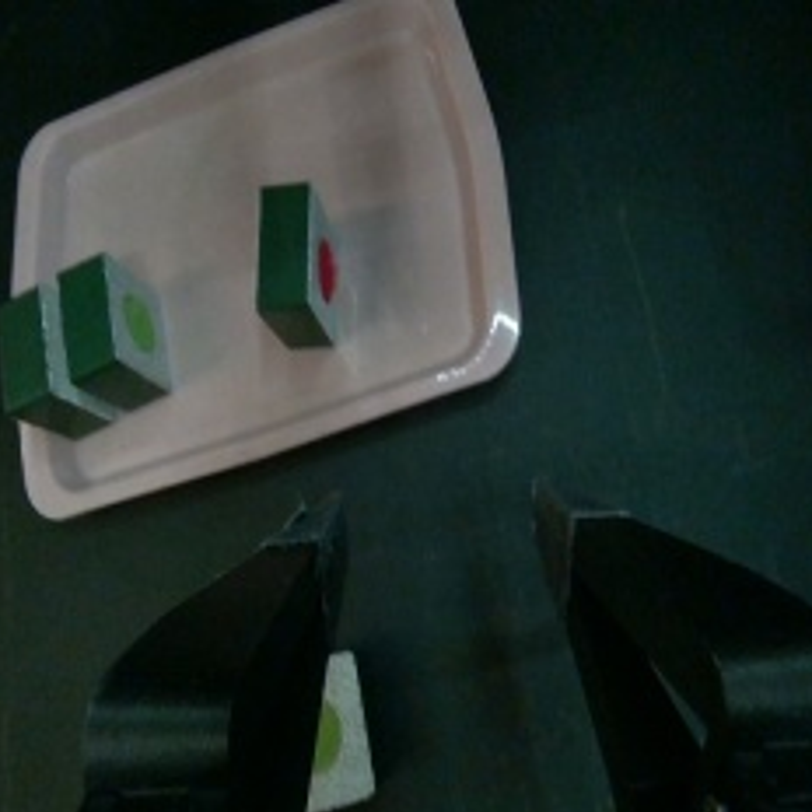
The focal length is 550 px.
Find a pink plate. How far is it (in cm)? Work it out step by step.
Position in the image: (442, 159)
Edge pixels: (2, 329), (500, 163)
Apparent size = sqrt((500 - 2)^2 + (329 - 163)^2) = 525 px
True size: about 22.5 cm
Depth = focal length * true size / apparent size = 550 * 22.5 / 525 = 23.6 cm
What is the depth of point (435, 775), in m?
0.21
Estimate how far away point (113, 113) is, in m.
0.28
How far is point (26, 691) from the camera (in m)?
0.25
